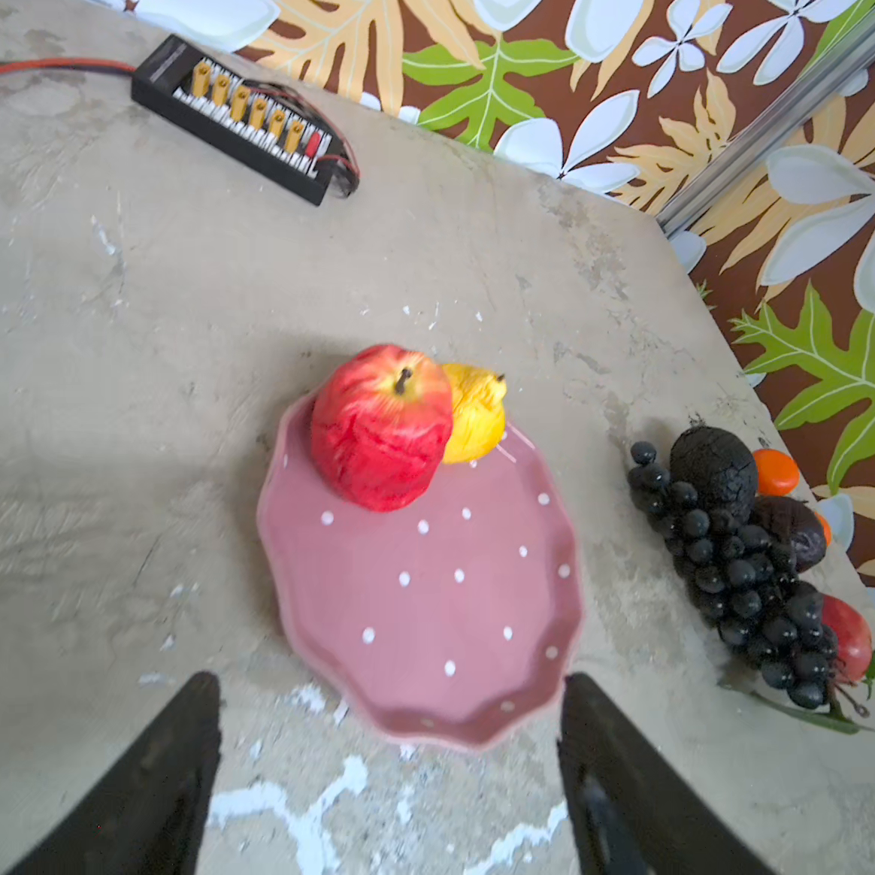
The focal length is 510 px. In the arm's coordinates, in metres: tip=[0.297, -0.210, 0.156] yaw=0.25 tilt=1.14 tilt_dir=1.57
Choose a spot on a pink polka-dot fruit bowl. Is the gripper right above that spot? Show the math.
Pink polka-dot fruit bowl: pixel (431, 607)
Spot straight below the gripper: (219, 752)
Error right in the picture ≈ 0.094 m
Error up in the picture ≈ 0.061 m
Picture right, in the arm's axes = (cos(yaw), sin(yaw)) = (cos(0.25), sin(0.25)) = (0.969, 0.247)
Picture up, in the arm's axes = (-sin(yaw), cos(yaw)) = (-0.247, 0.969)
Move = error right × picture right + error up × picture up = 0.094 × (0.969, 0.247) + 0.061 × (-0.247, 0.969) = (0.076, 0.082) m
Target = tip + move = (0.297, -0.210) + (0.076, 0.082) = (0.373, -0.128) m
Distance to move = √(0.076² + 0.082²) = 0.112 m
Lined up (within 0.02 m)? 0.112 ≥ 0.02, so no
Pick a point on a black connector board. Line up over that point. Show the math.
Black connector board: pixel (191, 90)
Spot straight below the gripper: (219, 752)
Error right in the picture ≈ -0.092 m
Error up in the picture ≈ 0.362 m
Picture right, in the arm's axes = (cos(yaw), sin(yaw)) = (cos(0.25), sin(0.25)) = (0.969, 0.247)
Picture up, in the arm's axes = (-sin(yaw), cos(yaw)) = (-0.247, 0.969)
Move = error right × picture right + error up × picture up = -0.092 × (0.969, 0.247) + 0.362 × (-0.247, 0.969) = (-0.179, 0.328) m
Target = tip + move = (0.297, -0.210) + (-0.179, 0.328) = (0.118, 0.118) m
Distance to move = √((-0.179)² + 0.328²) = 0.374 m
Lined up before moving (within 0.02 m)? 0.374 ≥ 0.02, so no
